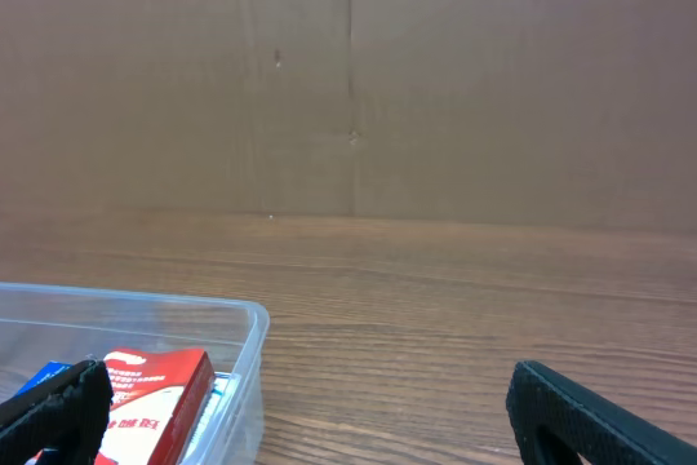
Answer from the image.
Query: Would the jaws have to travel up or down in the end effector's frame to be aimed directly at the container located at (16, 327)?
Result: Down.
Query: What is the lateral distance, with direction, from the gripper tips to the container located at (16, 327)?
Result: Left 9 inches.
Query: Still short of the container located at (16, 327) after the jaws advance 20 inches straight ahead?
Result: No.
